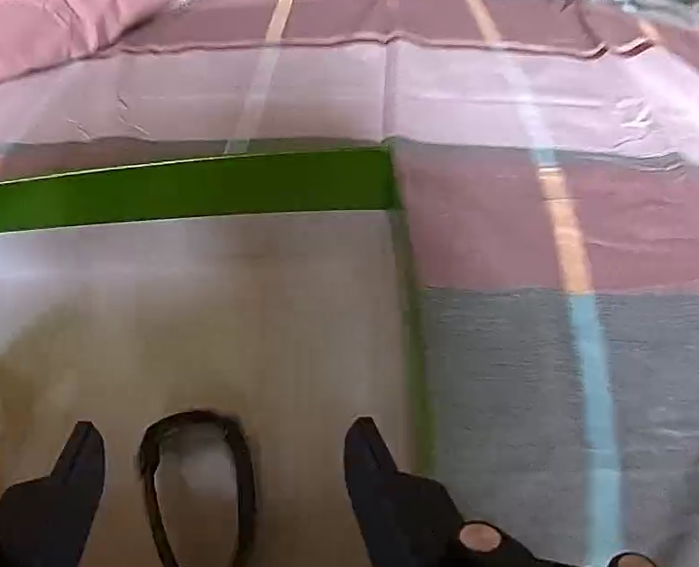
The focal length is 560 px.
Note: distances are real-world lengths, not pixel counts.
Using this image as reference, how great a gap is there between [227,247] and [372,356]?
9.0 centimetres

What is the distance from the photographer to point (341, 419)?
0.231 metres

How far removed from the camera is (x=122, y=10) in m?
0.481

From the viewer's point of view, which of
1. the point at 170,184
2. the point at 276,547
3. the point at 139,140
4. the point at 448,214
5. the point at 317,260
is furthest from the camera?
the point at 139,140

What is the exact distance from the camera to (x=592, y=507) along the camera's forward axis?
20.1 centimetres

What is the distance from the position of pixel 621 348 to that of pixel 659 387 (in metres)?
0.028

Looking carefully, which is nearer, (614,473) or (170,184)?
(614,473)

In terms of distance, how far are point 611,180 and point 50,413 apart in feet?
1.147

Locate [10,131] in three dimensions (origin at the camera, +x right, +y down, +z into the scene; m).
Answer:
(-0.285, -0.136, 0.401)

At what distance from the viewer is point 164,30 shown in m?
0.503

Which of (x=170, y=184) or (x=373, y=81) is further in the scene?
(x=373, y=81)

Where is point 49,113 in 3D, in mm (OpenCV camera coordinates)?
(-253, -151, 414)

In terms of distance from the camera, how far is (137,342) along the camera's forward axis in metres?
0.257

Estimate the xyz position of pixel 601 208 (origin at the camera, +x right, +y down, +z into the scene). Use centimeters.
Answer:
(15.5, -4.4, 31.2)

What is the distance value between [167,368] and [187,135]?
0.196 meters

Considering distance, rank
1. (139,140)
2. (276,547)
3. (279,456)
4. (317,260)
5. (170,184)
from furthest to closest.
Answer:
(139,140) → (317,260) → (170,184) → (279,456) → (276,547)

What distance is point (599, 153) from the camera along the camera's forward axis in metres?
0.347

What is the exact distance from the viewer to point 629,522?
195 mm

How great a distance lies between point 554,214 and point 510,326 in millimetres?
87

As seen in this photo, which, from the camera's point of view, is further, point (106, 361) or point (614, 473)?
point (106, 361)

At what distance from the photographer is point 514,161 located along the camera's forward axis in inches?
13.40

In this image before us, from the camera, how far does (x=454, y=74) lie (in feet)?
1.365

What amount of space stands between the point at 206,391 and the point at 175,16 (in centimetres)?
45.6
